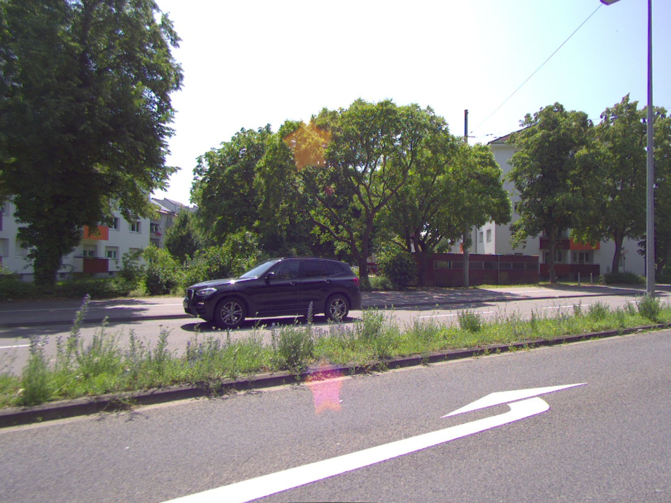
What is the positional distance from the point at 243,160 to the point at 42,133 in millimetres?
18007

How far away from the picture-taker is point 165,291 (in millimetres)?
16300

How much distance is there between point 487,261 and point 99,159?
25.3 m

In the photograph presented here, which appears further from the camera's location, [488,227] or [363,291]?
[488,227]

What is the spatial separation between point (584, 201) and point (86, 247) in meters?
38.8

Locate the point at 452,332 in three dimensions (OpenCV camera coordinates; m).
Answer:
(2.07, 1.37, 7.29)

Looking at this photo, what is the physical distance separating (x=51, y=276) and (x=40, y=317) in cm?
581

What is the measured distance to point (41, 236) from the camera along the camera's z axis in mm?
14752

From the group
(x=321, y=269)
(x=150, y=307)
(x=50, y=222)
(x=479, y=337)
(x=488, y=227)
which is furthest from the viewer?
(x=488, y=227)

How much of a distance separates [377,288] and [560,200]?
2296cm

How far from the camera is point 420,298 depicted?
54.5 ft

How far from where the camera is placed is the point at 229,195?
31468mm

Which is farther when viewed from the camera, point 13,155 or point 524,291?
point 524,291

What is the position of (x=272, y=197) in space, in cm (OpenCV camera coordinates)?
(-320, -264, 2092)

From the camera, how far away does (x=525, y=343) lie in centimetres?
719

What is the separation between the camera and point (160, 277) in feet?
56.2

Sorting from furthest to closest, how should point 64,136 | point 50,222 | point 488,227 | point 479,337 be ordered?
1. point 488,227
2. point 50,222
3. point 64,136
4. point 479,337

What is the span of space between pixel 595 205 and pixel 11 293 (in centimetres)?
3679

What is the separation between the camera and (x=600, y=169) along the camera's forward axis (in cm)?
2717

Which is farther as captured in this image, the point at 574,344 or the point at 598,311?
the point at 598,311

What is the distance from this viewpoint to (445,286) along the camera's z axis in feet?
77.1

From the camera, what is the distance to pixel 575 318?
9.30 meters

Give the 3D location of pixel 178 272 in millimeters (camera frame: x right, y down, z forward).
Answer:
(-6796, 887, 17875)
